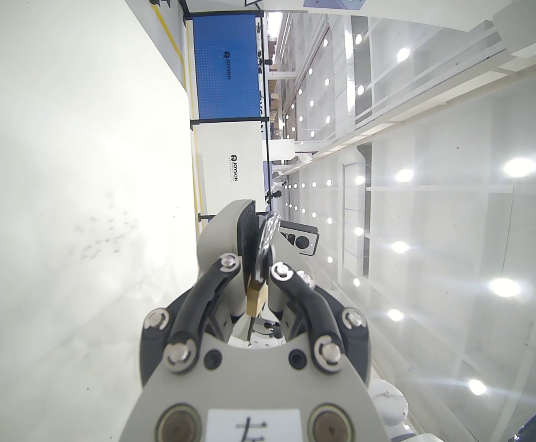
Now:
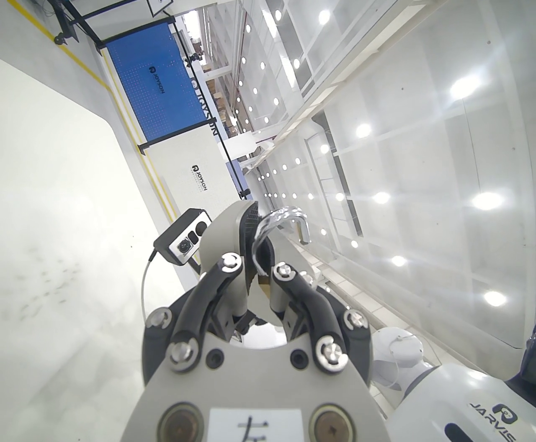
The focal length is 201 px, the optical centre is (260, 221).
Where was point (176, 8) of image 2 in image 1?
[268, 4]
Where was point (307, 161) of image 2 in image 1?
[339, 186]
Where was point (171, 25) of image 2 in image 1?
[258, 18]
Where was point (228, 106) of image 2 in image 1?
[280, 109]
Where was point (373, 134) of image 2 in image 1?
[413, 182]
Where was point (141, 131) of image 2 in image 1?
[197, 108]
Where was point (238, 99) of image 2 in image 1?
[292, 106]
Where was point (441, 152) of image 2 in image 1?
[476, 223]
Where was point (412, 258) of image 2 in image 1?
[410, 316]
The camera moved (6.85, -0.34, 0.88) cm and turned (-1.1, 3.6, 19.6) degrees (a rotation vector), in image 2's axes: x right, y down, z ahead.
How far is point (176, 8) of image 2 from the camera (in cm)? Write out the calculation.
Same point in image 1: (268, 4)
Lens distortion: too large to triangulate
Depth ≈ 244.7 cm
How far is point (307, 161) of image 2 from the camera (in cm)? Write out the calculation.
Same point in image 1: (339, 186)
Lens distortion: small
Corrected for the turn = (339, 186) rotated by (1.1, -3.6, -19.6) degrees = (309, 161)
Disparity in x = 309 - 307 = 2 px, too small to triangulate
Depth ≈ 1034.7 cm
